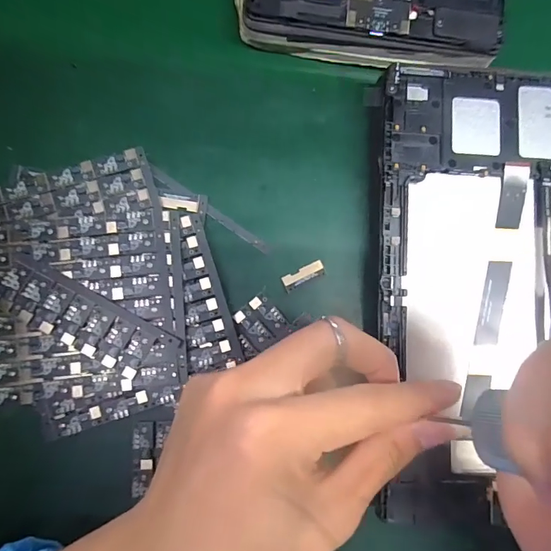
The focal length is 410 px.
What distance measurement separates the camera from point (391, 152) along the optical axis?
0.222m

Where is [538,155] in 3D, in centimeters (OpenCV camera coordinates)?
(14.8, -6.8, 22.2)

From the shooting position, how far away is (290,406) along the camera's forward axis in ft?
0.466

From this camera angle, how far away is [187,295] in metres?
0.230

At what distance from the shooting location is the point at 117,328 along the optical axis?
22.1 cm

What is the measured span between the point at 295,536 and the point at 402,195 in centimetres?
16.8

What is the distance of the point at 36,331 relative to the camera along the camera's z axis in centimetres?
22.1

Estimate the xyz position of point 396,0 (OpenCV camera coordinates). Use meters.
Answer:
(0.071, -0.162, 0.242)

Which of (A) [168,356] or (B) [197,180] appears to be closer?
(A) [168,356]

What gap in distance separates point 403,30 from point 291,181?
10.9 centimetres

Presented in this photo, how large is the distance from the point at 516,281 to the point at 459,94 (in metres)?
0.110

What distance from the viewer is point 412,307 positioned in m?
0.210

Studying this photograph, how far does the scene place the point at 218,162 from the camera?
24.8cm

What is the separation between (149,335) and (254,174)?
110 mm

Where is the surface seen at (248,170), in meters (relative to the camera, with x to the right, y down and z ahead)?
(-0.016, -0.062, 0.247)

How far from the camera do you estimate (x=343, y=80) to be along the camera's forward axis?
0.255 meters

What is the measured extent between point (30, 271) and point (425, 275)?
0.210 meters

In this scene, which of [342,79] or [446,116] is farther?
[342,79]

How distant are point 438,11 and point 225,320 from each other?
22.1cm

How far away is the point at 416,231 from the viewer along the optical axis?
0.707 ft
